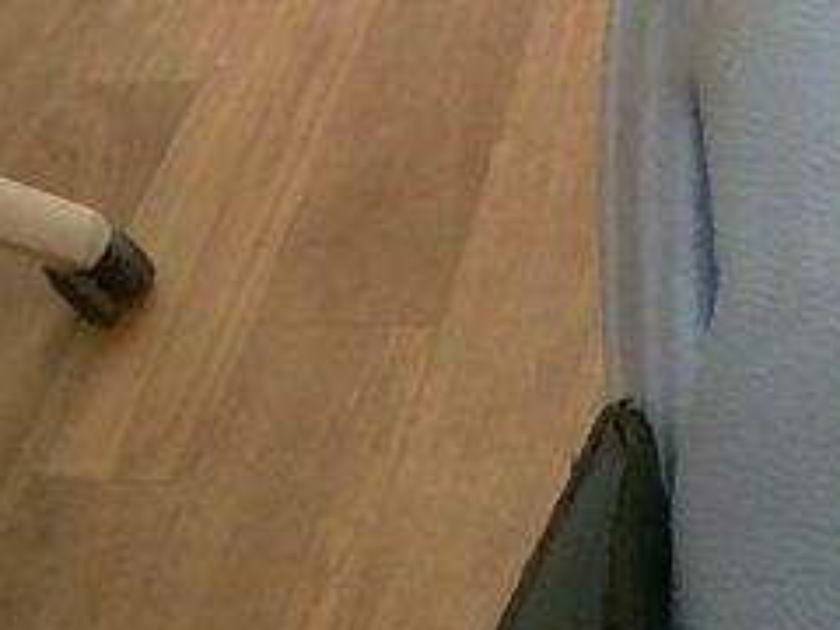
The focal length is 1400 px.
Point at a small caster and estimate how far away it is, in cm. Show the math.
Pixel: (103, 288)
Edges: (70, 305), (132, 243)
Size in the image = sqrt((132 - 70)^2 + (305 - 243)^2) = 88 px
True size ≈ 4.9 cm
Depth = focal length * true size / size in the image = 1400 * 4.9 / 88 = 78.0 cm
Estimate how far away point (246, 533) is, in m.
0.672
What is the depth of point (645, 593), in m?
0.065
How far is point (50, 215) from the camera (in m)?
0.766
